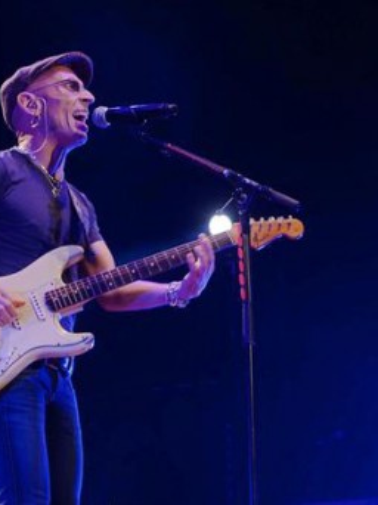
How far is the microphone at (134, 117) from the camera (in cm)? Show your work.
Edges: (90, 118), (177, 113)
Actual span parallel to the image plane ≈ 35.3 cm
Span in pixels = √((177 - 90)² + (118 - 113)²) = 87 px
Focal length ≈ 960 px
Depth = focal length × actual span / span in pixels = 960 × 35.3 / 87 = 389.5 cm
